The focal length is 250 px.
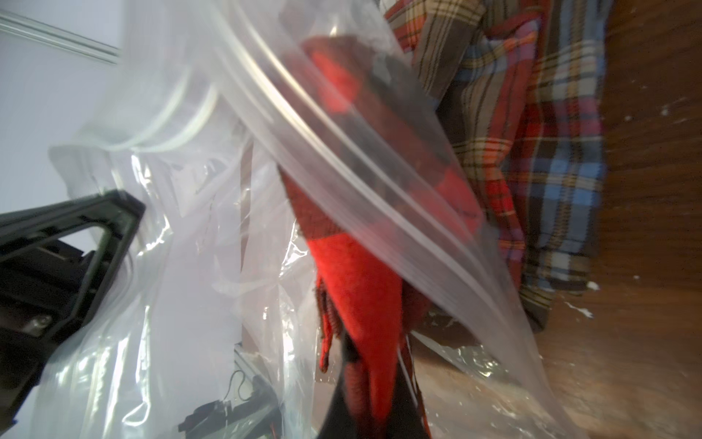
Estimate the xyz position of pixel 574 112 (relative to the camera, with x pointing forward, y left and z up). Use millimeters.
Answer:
(139, -125, 56)

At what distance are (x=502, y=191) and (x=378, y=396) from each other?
13.9 cm

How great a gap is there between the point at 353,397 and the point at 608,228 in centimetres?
16.4

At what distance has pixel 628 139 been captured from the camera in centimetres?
13.2

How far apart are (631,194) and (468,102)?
100 mm

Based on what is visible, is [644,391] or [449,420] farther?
[449,420]

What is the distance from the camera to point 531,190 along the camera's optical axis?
154 millimetres

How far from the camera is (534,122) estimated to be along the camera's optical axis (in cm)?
15.4

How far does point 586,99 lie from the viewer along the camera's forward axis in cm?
13.5

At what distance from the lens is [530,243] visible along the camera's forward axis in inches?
6.09

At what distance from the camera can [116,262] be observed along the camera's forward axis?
14.7cm

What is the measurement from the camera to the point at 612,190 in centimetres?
13.7

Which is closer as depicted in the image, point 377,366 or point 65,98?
point 377,366

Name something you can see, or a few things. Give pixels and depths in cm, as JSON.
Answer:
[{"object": "multicolour plaid garment", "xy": [531, 152], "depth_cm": 15.4}]

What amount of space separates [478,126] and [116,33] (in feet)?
2.795

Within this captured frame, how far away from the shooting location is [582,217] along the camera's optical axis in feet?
0.455

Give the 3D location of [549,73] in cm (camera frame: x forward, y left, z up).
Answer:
(14.5, -11.6, 8.0)

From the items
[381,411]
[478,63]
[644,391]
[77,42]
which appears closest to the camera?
[381,411]
